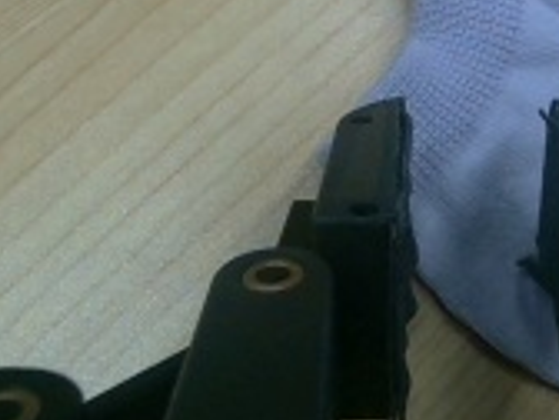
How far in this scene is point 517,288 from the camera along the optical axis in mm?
91

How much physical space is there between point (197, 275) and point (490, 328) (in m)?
0.047

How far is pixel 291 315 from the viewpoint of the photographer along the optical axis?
0.218 feet

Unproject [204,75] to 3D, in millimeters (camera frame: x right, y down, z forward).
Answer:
(-13, -24, 131)

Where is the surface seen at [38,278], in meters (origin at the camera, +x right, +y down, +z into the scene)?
(-0.037, 0.010, 0.124)

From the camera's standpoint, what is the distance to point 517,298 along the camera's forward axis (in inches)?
3.60

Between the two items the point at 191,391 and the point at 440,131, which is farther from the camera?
the point at 440,131

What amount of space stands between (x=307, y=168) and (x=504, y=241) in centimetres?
3.9

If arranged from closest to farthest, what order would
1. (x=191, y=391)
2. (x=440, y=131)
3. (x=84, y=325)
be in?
(x=191, y=391)
(x=440, y=131)
(x=84, y=325)

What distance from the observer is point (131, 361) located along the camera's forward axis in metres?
0.116

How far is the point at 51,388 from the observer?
0.067 meters

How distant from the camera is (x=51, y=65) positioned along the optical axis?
13.8 centimetres

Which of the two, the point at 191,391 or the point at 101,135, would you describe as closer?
the point at 191,391

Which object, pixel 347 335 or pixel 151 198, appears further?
pixel 151 198

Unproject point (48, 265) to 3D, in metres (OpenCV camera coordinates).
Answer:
(-0.036, 0.008, 0.125)

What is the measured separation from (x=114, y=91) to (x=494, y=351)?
0.079 m

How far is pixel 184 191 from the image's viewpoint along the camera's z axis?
0.124m

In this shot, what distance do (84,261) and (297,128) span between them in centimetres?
4.0

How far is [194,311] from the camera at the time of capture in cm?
11.7

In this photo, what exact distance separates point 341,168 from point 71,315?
0.193 feet

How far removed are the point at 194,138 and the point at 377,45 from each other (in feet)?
0.117

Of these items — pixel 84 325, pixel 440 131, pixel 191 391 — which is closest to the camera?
pixel 191 391

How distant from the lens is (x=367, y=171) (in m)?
0.079
